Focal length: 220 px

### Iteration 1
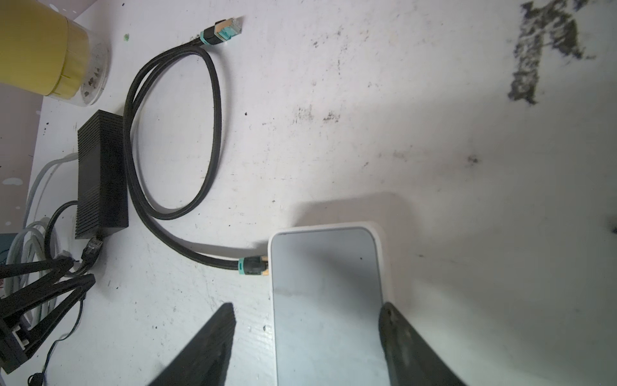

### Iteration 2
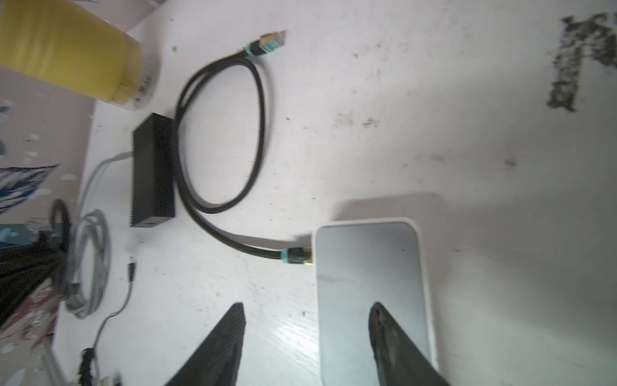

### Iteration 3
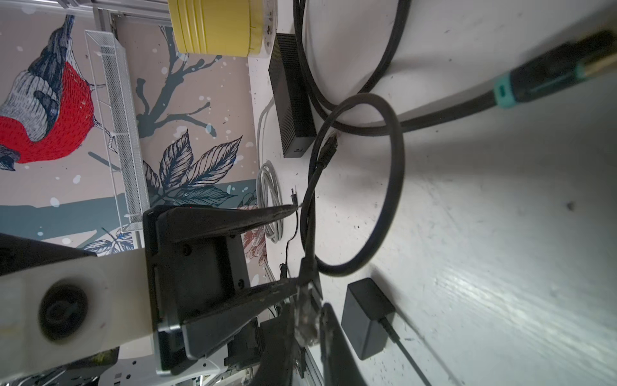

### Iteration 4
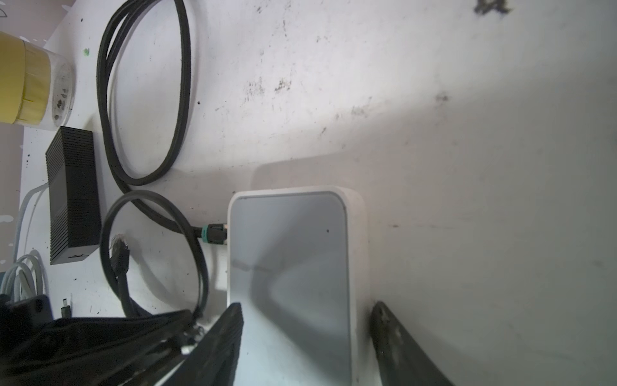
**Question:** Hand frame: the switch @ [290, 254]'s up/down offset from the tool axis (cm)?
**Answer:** up by 2.1

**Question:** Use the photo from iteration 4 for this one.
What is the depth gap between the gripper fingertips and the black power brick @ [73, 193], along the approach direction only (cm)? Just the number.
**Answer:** 15.3

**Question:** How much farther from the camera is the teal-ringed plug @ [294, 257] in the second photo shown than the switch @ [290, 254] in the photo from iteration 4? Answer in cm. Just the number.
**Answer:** 7.3

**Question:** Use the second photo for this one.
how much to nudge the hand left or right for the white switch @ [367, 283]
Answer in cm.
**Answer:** right by 3.6

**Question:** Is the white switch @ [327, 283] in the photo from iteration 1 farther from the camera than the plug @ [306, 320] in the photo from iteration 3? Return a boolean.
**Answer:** true

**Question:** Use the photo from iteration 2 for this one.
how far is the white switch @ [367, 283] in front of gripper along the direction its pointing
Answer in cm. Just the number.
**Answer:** 3.0

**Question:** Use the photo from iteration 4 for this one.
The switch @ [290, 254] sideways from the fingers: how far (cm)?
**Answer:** left by 0.7

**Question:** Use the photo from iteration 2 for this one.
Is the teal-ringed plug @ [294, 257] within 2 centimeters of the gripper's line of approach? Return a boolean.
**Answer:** false

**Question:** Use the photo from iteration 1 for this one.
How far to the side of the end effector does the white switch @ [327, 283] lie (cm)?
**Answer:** right by 1.1

